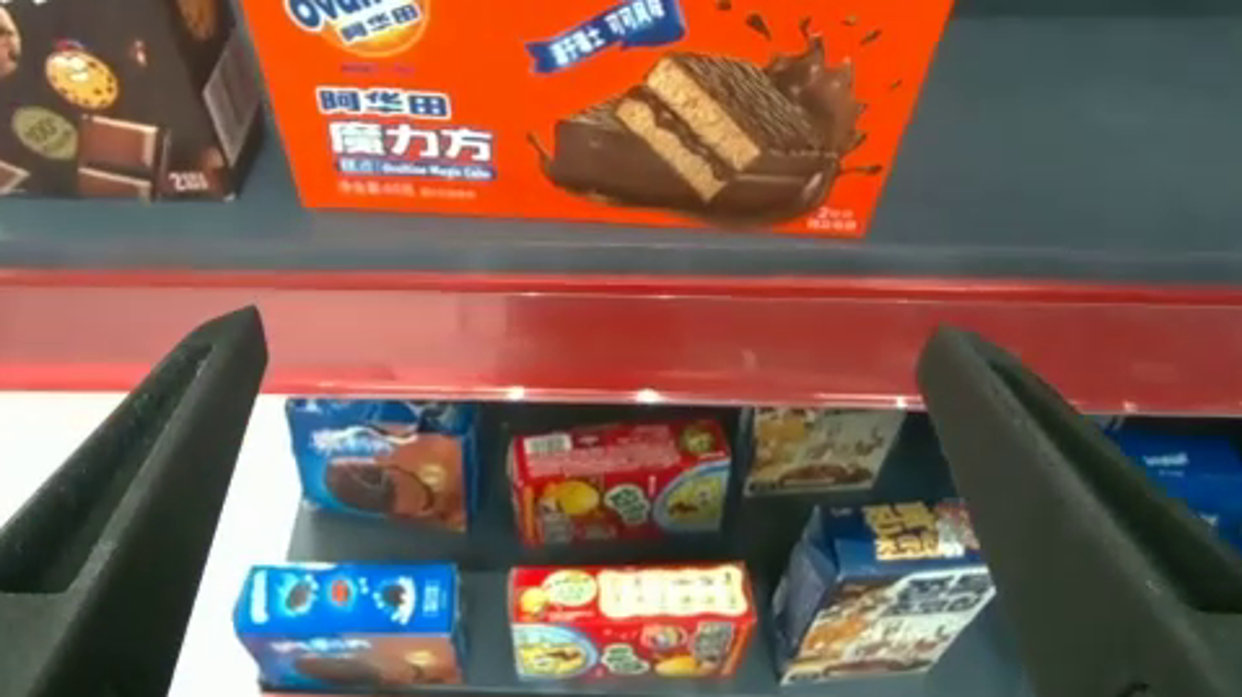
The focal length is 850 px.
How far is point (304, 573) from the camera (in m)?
0.488
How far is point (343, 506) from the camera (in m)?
0.595
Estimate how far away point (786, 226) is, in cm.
22.4
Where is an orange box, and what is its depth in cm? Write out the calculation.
Pixel: (587, 73)
Edges: (265, 77), (924, 77)
Size in pixels = 924 - 265 = 659 px
Real size ≈ 15.7 cm
Depth = focal length * real size / size in pixels = 850 * 15.7 / 659 = 20.3 cm
